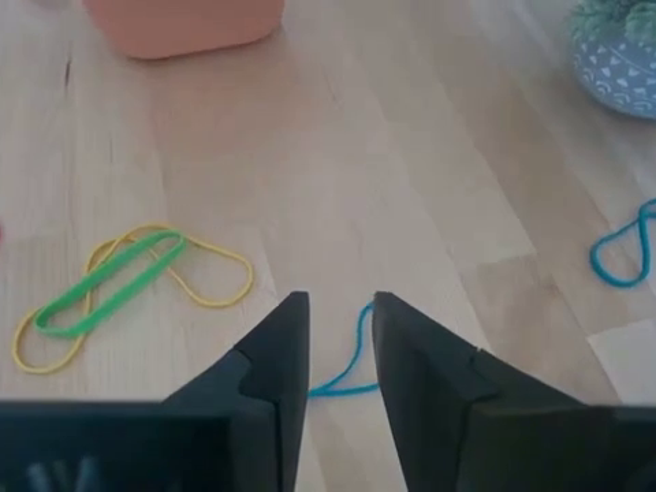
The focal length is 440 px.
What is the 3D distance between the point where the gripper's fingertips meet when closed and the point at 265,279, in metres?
0.121

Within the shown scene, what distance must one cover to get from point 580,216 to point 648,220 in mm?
39

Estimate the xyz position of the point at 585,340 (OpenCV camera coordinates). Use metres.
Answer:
(0.126, 0.046, 0.224)

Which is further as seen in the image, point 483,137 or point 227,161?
point 483,137

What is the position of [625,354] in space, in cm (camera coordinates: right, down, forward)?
(14.3, 5.3, 22.3)

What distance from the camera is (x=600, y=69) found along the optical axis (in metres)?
0.272

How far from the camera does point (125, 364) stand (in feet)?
0.654

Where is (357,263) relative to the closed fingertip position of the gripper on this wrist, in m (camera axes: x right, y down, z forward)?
(0.011, -0.010, 0.124)

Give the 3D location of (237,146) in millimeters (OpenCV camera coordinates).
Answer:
(-55, -59, 263)

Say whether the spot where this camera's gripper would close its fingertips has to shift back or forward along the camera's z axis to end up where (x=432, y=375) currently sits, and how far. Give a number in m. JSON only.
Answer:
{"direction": "back", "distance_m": 0.038}

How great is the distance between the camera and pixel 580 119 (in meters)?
0.295

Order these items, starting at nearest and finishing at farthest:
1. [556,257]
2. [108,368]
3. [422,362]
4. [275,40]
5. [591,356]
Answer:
[422,362], [108,368], [591,356], [556,257], [275,40]

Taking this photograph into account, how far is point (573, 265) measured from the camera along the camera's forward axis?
9.60 inches

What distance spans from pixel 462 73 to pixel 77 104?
0.832 feet

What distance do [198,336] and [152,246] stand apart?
0.185 feet

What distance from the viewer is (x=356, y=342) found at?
0.703 feet

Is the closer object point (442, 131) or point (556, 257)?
point (556, 257)

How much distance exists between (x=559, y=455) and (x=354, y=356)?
17.0 centimetres

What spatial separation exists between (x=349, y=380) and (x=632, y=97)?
23.4 centimetres

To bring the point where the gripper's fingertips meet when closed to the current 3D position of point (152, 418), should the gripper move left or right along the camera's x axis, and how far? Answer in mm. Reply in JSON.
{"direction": "left", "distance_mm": 17}

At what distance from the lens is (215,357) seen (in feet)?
0.672

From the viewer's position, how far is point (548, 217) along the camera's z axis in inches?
10.11

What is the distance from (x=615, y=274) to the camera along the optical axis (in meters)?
0.244

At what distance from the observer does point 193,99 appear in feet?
0.916

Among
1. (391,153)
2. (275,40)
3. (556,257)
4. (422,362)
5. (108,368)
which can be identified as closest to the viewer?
(422,362)

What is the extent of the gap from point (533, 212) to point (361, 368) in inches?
5.33

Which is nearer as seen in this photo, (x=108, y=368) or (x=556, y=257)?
(x=108, y=368)
